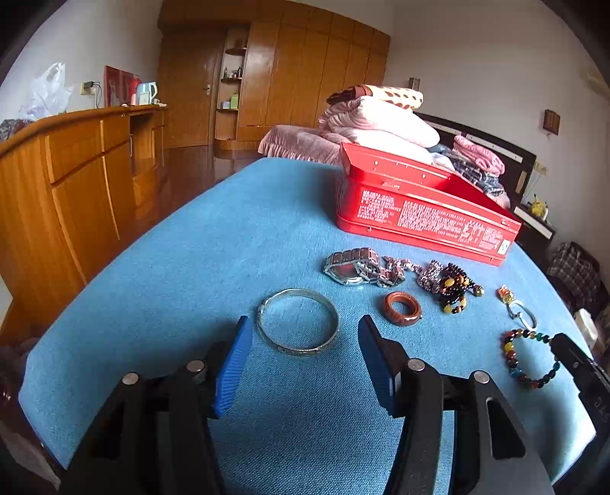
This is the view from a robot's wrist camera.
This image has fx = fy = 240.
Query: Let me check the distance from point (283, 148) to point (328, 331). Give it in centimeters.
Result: 186.6 centimeters
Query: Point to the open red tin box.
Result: (419, 205)
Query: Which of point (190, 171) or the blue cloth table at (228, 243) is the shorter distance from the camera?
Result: The blue cloth table at (228, 243)
